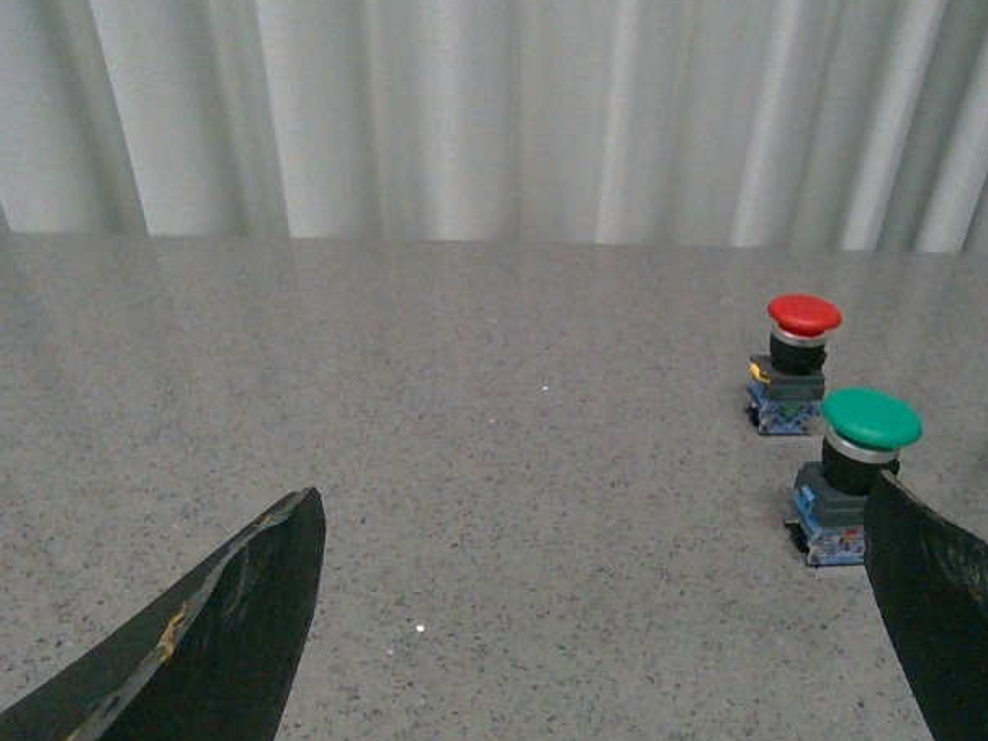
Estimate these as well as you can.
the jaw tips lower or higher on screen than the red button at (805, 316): lower
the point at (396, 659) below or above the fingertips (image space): below
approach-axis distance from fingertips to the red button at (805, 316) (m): 0.235
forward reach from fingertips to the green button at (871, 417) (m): 0.141
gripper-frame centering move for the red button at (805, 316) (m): 0.142 to the right / 0.081 down
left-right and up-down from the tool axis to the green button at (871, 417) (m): 0.133 to the right / 0.081 down
